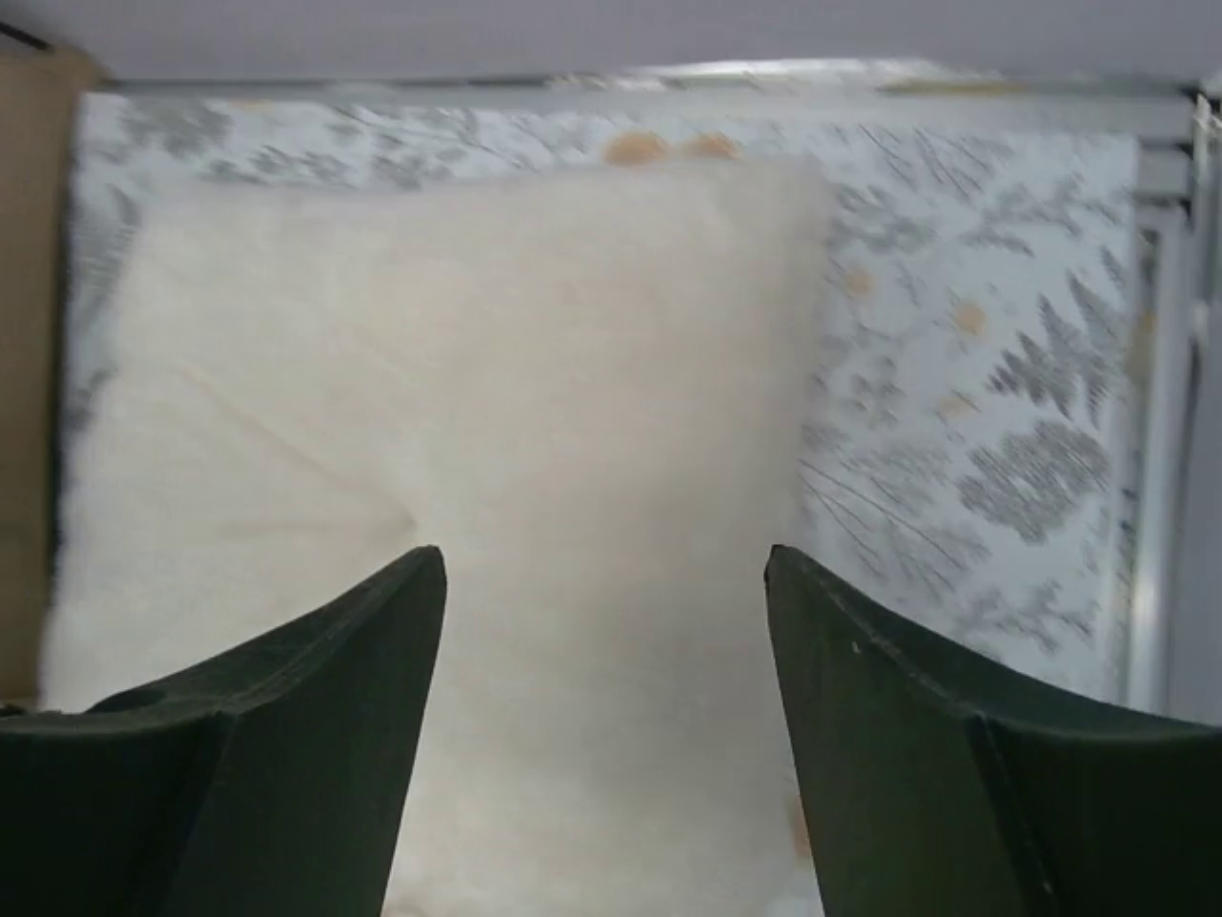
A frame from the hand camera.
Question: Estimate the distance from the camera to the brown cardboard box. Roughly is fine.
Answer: It's about 48cm away.

